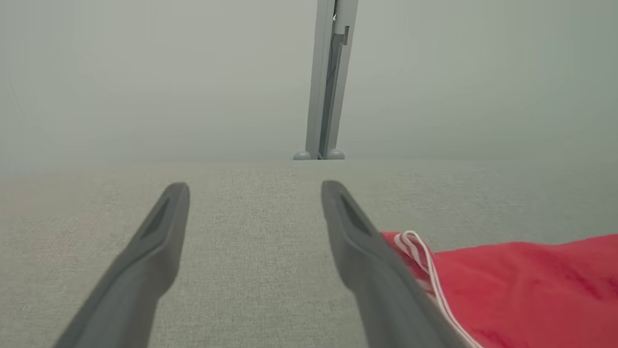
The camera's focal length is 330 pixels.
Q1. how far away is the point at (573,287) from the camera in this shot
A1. The camera is 26.9 centimetres from the point at (573,287).

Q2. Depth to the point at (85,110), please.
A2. Depth: 61.9 centimetres.

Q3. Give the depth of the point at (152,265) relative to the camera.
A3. The depth is 7.2 centimetres.

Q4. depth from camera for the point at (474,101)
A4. 74.2 centimetres or so.

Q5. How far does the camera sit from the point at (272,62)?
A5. It's roughly 62.8 centimetres from the lens.

